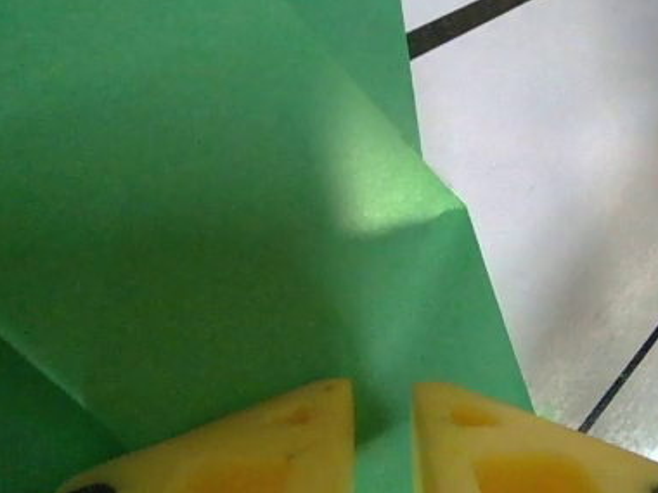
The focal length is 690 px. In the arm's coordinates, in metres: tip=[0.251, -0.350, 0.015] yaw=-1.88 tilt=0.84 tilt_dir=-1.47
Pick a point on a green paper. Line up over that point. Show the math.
Green paper: at (77, 101)
Going straight down, the gripper lands at: (377, 414)
Offset right in the picture ≈ -0.039 m
Offset up in the picture ≈ 0.045 m
Picture right, in the arm's axes = (cos(yaw), sin(yaw)) = (cos(-1.88), sin(-1.88)) = (-0.304, -0.953)
Picture up, in the arm's axes = (-sin(yaw), cos(yaw)) = (0.953, -0.304)
Move = offset right * picture right + offset up * picture up = -0.039 * (-0.304, -0.953) + 0.045 * (0.953, -0.304) = (0.055, 0.023) m
Goal = tip + move = (0.251, -0.350) + (0.055, 0.023) = (0.306, -0.327) m
Length of the move = sqrt(0.055^2 + 0.023^2) = 0.060 m
Lined up before the move (within 0.02 m)? 0.060 >= 0.02, so no
